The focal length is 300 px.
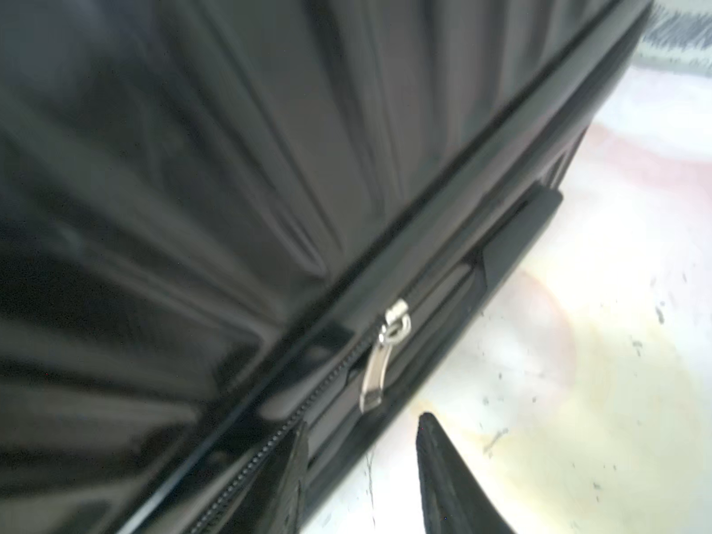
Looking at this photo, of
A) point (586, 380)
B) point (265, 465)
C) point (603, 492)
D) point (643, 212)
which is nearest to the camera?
point (265, 465)

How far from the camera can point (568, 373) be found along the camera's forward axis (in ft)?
0.573

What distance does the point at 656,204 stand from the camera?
20.1cm

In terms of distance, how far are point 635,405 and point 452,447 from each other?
151mm

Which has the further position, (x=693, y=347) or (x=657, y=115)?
(x=657, y=115)

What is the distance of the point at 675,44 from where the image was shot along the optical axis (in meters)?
0.247

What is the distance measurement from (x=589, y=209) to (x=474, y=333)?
11.9 centimetres

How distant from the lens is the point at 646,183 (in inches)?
8.20

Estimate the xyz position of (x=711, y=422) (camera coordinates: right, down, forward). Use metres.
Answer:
(0.178, 0.073, 0.150)

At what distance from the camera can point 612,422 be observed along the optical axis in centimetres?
16.0

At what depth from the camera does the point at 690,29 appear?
23.7 centimetres

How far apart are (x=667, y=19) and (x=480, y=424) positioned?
1.103 feet

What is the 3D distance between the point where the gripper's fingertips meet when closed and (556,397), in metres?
0.138

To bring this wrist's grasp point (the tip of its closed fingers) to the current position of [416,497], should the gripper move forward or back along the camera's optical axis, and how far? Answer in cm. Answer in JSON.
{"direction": "forward", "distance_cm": 7.3}

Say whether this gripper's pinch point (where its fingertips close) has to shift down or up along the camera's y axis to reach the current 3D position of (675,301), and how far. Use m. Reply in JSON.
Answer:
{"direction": "up", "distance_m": 0.031}

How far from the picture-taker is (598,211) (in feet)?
0.685

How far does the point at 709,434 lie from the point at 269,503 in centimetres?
21.4

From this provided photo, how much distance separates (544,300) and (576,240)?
0.048 m

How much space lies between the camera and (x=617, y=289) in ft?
0.609

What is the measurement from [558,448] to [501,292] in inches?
3.41

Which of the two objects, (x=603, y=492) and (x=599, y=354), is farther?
(x=599, y=354)

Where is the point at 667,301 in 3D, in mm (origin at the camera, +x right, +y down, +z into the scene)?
(184, 19, 176)

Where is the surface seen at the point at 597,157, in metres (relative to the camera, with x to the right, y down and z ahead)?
(0.185, -0.078, 0.226)

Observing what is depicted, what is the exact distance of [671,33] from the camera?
9.64 inches

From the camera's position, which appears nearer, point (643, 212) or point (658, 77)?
point (643, 212)

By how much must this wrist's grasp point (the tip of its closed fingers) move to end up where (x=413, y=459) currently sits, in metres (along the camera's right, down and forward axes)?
(0.033, 0.055, 0.081)

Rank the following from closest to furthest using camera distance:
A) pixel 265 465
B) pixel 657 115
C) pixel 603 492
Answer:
pixel 265 465 < pixel 603 492 < pixel 657 115
